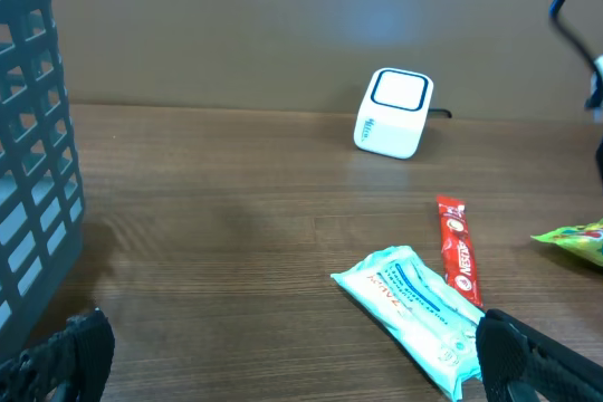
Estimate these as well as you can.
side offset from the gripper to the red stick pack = Right: 153 mm
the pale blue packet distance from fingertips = 204 mm
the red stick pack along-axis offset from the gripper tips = 222 mm
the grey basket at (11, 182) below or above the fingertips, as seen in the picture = Above
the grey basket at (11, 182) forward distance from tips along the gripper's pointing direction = 124 mm
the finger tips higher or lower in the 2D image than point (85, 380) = Higher
